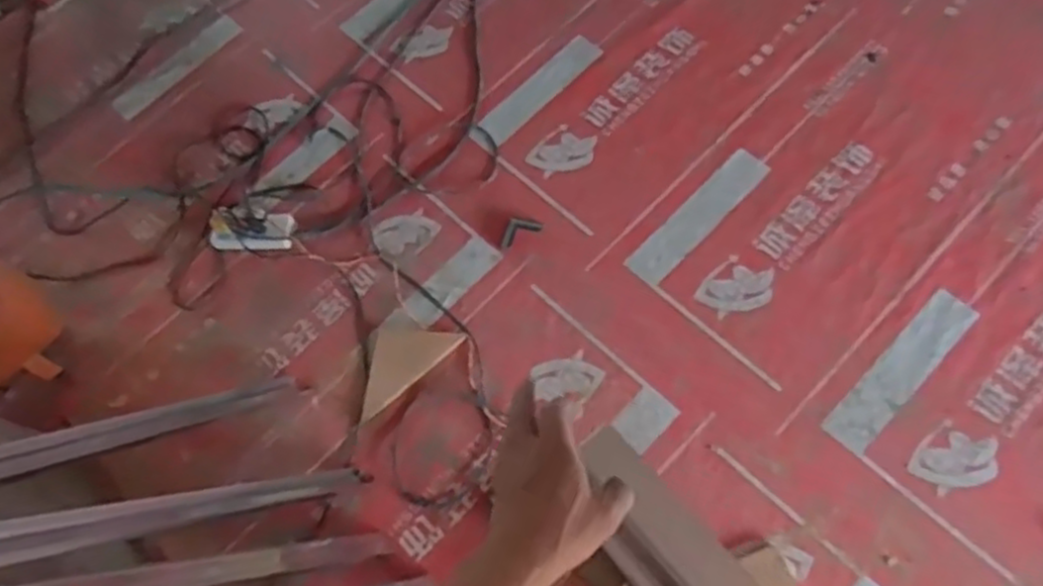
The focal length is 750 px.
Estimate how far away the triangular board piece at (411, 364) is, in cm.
160.8
